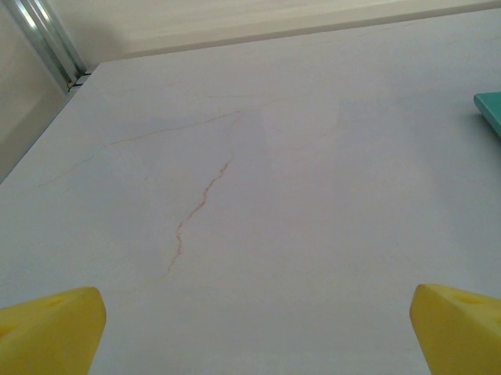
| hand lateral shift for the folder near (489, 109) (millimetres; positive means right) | +161 |
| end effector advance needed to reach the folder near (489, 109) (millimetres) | 142 |
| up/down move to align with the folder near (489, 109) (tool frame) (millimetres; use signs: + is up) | +30 |
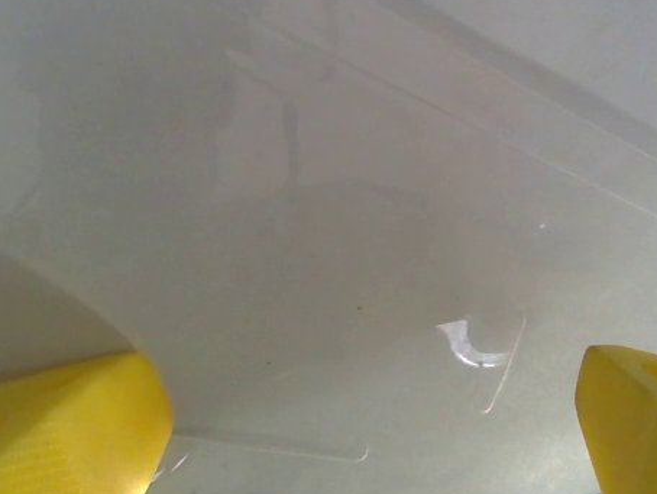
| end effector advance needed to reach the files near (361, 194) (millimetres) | 12 |
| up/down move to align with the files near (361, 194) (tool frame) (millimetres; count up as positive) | +27 |
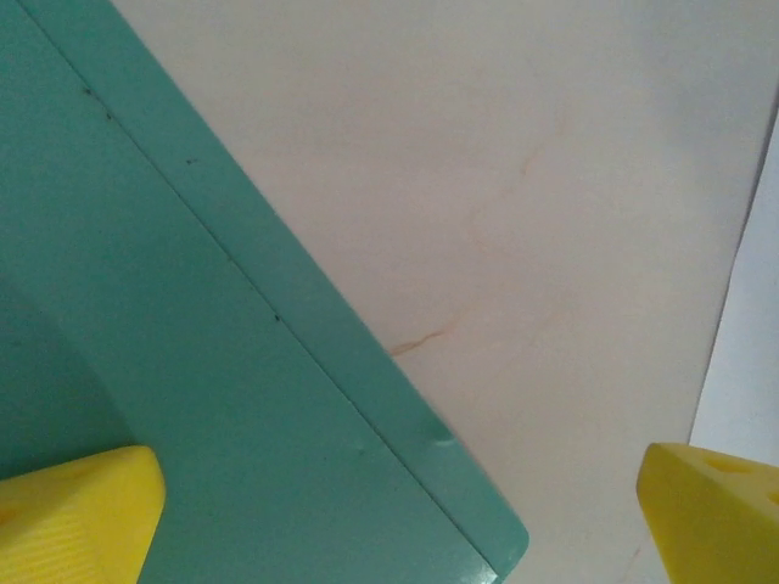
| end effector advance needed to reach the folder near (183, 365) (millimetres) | 10 |
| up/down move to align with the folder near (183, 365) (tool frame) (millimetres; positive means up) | +17 |
